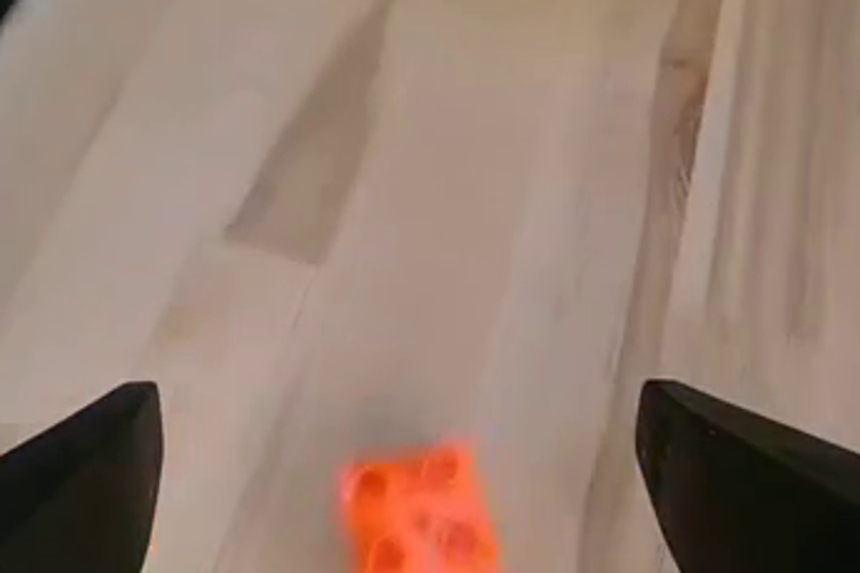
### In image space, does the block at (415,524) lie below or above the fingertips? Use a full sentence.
In the picture, the block at (415,524) is below the fingertips.

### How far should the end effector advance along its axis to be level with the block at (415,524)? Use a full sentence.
The axial distance from the jaws to the block at (415,524) is 0.052 meters.

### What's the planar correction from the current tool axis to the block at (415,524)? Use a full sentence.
The gripper should go 0.007 meters to the right and 0.058 meters down.

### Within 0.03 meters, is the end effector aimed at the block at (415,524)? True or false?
false

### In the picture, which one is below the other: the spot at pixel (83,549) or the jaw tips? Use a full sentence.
In the picture, the spot at pixel (83,549) is below the jaw tips.

